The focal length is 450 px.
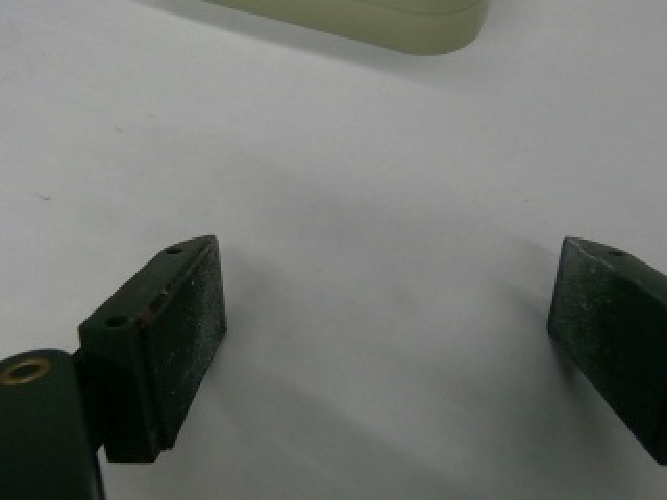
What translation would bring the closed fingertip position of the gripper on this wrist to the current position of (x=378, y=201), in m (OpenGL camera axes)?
(-0.001, 0.019, -0.007)

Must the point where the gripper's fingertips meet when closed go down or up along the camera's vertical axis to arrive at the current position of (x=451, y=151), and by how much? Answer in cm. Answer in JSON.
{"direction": "up", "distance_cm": 3.4}

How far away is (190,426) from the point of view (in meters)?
0.095

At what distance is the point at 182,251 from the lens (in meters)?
0.084

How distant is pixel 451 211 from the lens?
0.384 ft

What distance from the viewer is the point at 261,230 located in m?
0.116

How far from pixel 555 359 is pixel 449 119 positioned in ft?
0.237

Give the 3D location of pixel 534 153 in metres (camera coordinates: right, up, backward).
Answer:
(0.057, 0.027, -0.125)

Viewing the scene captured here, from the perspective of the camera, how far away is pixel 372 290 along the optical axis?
108 mm

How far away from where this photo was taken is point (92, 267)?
0.113 metres

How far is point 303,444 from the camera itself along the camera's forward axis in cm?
9.3

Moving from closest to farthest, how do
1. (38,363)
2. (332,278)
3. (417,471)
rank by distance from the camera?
(38,363)
(417,471)
(332,278)

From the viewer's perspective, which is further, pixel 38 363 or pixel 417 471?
pixel 417 471

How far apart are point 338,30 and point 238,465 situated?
0.424 feet

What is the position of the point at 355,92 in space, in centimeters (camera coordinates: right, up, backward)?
(0.7, 4.8, -13.7)

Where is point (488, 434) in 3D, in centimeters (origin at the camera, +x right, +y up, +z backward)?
(3.2, -3.8, -9.2)

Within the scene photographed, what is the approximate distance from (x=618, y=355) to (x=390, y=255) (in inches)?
2.12

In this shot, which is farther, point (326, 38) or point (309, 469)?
point (326, 38)

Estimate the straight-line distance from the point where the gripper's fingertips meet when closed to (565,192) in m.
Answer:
0.055

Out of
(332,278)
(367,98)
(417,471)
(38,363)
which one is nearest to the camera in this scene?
(38,363)

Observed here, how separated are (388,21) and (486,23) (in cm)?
3.8

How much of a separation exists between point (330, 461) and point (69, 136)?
0.114 metres

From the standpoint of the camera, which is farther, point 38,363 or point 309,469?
point 309,469

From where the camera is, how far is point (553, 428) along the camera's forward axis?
0.303 ft

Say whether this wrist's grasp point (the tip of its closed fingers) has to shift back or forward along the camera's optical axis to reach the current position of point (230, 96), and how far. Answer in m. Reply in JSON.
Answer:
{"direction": "forward", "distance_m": 0.026}

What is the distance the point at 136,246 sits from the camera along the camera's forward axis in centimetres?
11.5
